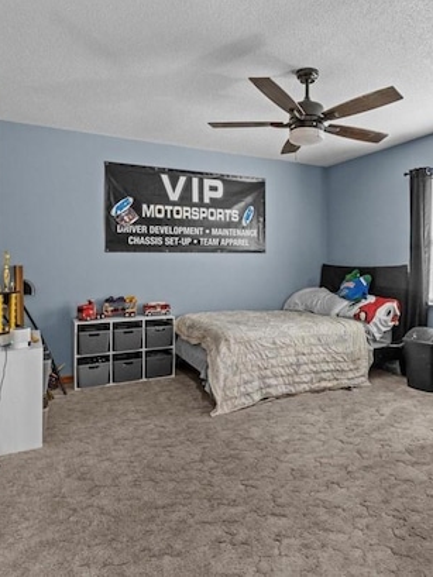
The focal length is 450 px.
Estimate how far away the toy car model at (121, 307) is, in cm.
482.8
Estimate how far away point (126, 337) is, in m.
4.684
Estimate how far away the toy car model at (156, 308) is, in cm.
499.6
